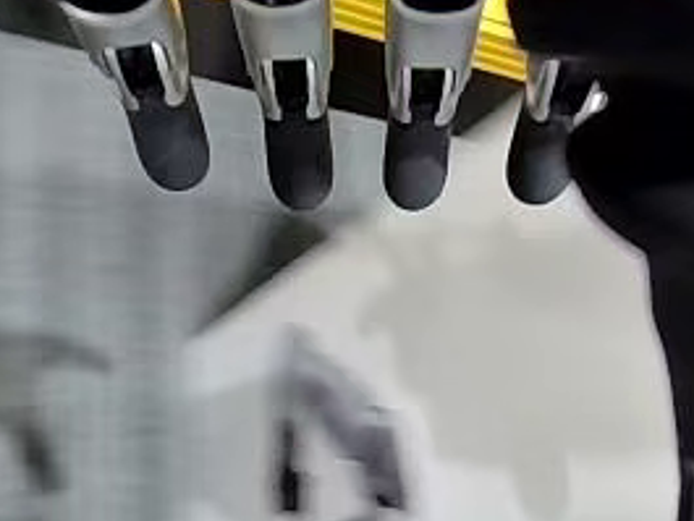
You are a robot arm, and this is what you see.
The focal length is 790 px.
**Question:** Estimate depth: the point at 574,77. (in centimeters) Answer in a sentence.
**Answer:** The camera sees the point at 574,77 at a depth of 13.5 centimeters.

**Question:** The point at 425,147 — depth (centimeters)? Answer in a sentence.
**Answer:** The range from the camera to the point at 425,147 is 16.4 centimeters.

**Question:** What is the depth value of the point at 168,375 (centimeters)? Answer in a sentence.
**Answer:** The point at 168,375 appears at a camera distance of 61.8 centimeters.

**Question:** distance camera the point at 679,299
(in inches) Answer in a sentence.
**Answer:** The point at 679,299 is at a depth of 2.6 inches.

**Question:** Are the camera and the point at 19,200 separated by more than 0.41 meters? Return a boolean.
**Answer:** true

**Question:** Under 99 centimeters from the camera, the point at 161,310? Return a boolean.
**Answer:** true

